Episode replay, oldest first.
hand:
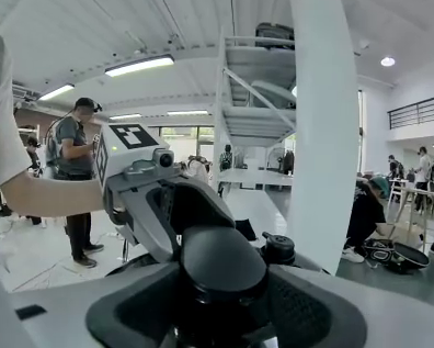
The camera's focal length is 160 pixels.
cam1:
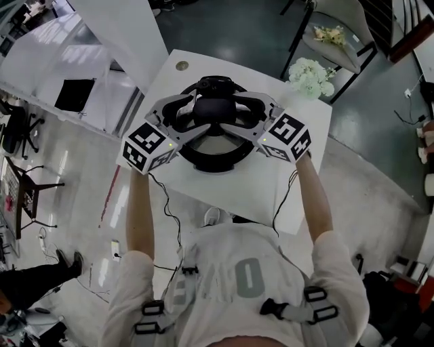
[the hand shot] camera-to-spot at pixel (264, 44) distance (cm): 90.4
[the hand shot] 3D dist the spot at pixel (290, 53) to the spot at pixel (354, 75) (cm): 47.5
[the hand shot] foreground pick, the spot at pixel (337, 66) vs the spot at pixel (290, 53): spot at pixel (337, 66)
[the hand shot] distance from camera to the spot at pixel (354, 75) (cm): 58.3
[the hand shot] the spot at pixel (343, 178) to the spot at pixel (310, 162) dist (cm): 17.3
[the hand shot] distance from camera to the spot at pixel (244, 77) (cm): 132.3
